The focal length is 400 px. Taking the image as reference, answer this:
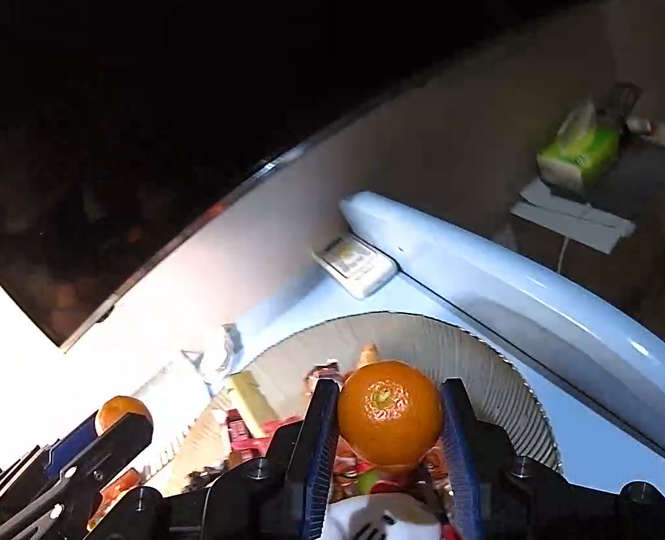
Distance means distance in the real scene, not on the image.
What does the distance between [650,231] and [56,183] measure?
0.82m

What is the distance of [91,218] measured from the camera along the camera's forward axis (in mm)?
294

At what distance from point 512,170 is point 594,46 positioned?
36.8 centimetres

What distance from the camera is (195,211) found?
333 millimetres

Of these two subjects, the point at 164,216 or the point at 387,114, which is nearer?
the point at 164,216

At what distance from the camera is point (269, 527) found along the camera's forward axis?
0.07 m

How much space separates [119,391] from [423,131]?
0.54m

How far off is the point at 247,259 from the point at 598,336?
400 mm

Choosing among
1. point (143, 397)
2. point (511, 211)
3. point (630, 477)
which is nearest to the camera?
point (630, 477)

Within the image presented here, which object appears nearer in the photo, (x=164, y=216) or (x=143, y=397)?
(x=164, y=216)

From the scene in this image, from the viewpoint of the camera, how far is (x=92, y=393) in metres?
0.45

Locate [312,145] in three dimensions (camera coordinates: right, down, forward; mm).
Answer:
(-20, -115, 358)

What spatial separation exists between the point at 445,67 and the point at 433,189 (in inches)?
8.26

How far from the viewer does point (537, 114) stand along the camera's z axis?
59.3 centimetres

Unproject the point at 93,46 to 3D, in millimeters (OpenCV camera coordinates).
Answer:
(-198, -179, 244)

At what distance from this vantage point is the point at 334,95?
0.35m

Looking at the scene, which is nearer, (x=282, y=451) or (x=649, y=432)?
(x=282, y=451)

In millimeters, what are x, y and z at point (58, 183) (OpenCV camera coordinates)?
(-230, -73, 271)

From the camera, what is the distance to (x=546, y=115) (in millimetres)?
602

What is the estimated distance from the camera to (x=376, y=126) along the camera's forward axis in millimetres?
495

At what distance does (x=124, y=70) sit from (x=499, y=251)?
321 mm

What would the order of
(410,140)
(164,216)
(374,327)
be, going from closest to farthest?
1. (374,327)
2. (164,216)
3. (410,140)

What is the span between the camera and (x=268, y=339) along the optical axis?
446 mm
